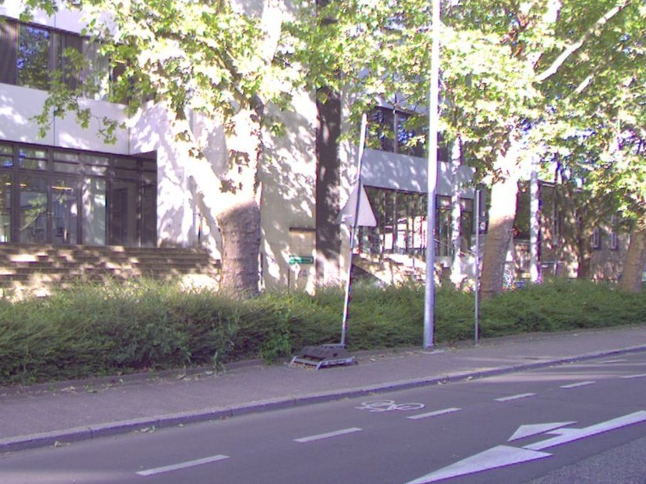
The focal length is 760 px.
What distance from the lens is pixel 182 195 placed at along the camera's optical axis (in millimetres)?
23958

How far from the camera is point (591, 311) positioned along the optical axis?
21843 mm

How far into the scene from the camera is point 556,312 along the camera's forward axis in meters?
21.0

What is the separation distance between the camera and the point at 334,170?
26838 mm

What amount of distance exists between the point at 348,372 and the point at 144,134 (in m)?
15.8

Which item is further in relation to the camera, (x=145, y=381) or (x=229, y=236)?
(x=229, y=236)

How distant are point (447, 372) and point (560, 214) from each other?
161ft

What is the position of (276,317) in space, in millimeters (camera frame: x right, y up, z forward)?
(-758, -1174, 12365)

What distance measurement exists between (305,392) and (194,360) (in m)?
2.01

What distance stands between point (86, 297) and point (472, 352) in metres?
7.71

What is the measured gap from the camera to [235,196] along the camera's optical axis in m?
12.8

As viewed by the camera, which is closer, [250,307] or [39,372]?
[39,372]

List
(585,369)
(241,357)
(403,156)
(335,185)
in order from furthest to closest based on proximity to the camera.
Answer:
(403,156) → (335,185) → (585,369) → (241,357)

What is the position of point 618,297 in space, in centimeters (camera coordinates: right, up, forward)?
(839, -158, 2464)

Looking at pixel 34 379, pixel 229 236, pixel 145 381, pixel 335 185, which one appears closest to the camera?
pixel 34 379

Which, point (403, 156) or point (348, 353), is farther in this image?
point (403, 156)

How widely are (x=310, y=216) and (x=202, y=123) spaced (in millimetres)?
4813

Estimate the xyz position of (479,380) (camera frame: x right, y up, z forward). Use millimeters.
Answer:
(2280, -2021, 12202)

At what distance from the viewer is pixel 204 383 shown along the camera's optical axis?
997cm

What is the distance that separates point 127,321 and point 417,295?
28.6 ft

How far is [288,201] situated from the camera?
24854mm

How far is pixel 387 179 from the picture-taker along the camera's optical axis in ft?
124

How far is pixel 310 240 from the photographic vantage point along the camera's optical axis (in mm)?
25700
